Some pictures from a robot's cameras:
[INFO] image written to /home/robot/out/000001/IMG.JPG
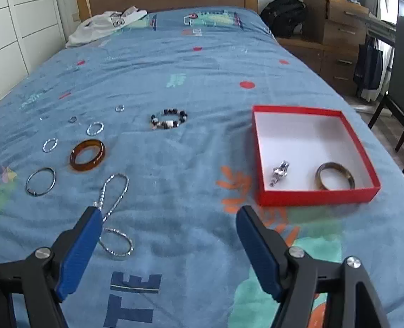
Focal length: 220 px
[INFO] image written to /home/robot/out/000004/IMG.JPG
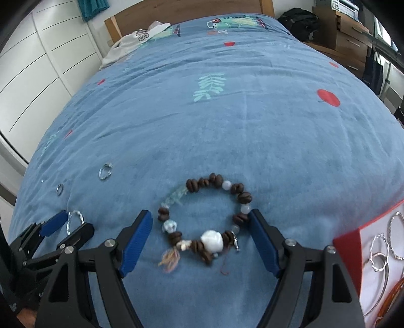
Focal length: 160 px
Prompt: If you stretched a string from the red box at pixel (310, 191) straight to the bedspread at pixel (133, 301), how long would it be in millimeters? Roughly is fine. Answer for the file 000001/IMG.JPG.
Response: Around 259 mm

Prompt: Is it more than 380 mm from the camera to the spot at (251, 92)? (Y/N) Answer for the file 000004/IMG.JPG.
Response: N

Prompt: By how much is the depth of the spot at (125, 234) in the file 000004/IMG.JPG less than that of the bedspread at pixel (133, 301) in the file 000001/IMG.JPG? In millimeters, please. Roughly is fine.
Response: 125 mm

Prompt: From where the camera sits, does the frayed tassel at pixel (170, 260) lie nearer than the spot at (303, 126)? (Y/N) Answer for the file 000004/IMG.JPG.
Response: Y

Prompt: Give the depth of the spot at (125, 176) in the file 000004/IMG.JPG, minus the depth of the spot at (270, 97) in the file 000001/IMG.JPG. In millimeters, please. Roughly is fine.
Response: -356 mm

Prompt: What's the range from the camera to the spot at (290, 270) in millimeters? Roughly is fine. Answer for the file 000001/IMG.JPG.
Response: Around 72 mm

